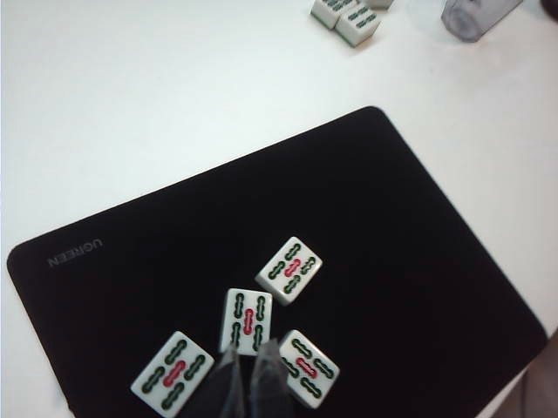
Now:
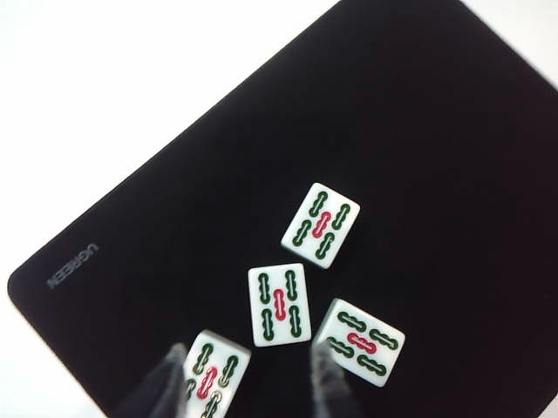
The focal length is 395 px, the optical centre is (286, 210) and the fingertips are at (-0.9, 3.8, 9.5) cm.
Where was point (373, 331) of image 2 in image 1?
[316, 360]
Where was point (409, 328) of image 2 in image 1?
[344, 365]
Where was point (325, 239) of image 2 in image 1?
[293, 279]
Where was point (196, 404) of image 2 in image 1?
[161, 390]
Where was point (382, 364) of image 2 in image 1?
[319, 388]
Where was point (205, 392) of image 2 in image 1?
[170, 381]
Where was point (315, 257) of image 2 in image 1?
[283, 291]
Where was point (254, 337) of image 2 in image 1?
[221, 343]
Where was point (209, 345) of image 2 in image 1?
[184, 341]
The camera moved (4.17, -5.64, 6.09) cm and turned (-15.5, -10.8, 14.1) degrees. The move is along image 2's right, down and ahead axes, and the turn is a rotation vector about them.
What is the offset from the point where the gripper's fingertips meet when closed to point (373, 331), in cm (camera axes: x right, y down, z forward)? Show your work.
Same point in image 1: (316, 360)
Lens distortion: small
With the camera's turn undone = (316, 360) rotated by (15.5, 10.8, -14.1) degrees = (411, 230)
Shift in y = 230 - 331 = -101 px
Pixels from centre = 230 - 210 = 20 px
Depth = (focal length × move down - pixels from centre × move ahead) / shift = (395 × (-5.64) - 20 × 6.09) / (-101) = (-2227.8 - 121.8) / (-101) = -2349.6 / (-101) = 23.3 cm
Right of the camera = (x - centre x) × depth / focal length = (373 - 286) × 23.3 / 395 = 5.1 cm
Down from the camera = (y - centre y) × depth / focal length = (331 - 210) × 23.3 / 395 = 7.1 cm
From the fingertips = (right, down, depth) - fingertips = (5.1, 7.1, 23.3) - (-0.9, 3.8, 9.5) = (6.0, 3.3, 13.8) cm
Is that point where the fingertips would close? no
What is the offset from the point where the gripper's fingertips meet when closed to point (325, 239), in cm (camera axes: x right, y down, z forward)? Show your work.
Same point in image 1: (293, 279)
Lens distortion: small
With the camera's turn undone = (293, 279) rotated by (15.5, 10.8, -14.1) degrees = (372, 159)
Shift in y = 159 - 239 = -80 px
Pixels from centre = 159 - 210 = -51 px
Depth = (focal length × move down - pixels from centre × move ahead) / shift = (395 × (-5.64) - (-51) × 6.09) / (-80) = (-2227.8 - (-310.59)) / (-80) = -1917.21 / (-80) = 24.0 cm
Right of the camera = (x - centre x) × depth / focal length = (325 - 286) × 24.0 / 395 = 2.4 cm
Down from the camera = (y - centre y) × depth / focal length = (239 - 210) × 24.0 / 395 = 1.8 cm
From the fingertips = (right, down, depth) - fingertips = (2.4, 1.8, 24.0) - (-0.9, 3.8, 9.5) = (3.3, -2.0, 14.5) cm
Is that point where the fingertips would close? no
